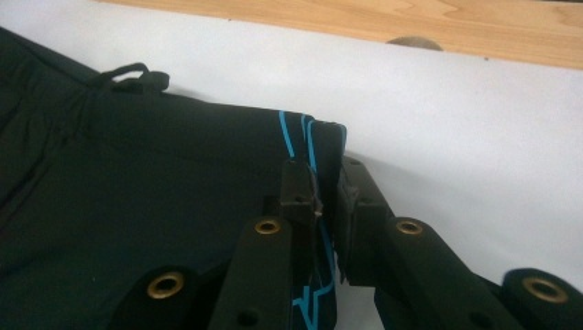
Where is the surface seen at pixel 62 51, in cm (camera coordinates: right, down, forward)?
(-22.7, -11.2, 29.4)

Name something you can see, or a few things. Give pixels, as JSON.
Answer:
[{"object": "shorts", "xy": [323, 135]}]

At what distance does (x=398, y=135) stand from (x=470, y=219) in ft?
0.178

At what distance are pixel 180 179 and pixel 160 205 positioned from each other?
1.8 cm

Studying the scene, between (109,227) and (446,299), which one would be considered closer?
(446,299)

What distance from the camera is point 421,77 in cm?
17.9

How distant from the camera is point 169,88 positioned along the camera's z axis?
0.224 meters

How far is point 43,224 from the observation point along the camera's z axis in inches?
6.78

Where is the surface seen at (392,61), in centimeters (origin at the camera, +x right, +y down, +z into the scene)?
(6.6, -6.7, 19.3)

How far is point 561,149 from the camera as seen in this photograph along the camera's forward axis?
0.447 feet

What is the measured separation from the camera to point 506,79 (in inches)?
6.55

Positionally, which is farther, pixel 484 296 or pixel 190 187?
pixel 190 187

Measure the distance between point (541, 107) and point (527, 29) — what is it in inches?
3.94

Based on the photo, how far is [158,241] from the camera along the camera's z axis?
148mm

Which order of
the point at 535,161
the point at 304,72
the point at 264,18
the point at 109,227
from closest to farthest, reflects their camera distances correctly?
the point at 535,161, the point at 109,227, the point at 304,72, the point at 264,18

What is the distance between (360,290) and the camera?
4.16 inches

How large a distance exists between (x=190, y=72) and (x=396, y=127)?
0.159 meters

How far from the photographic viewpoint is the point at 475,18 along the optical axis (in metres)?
0.229
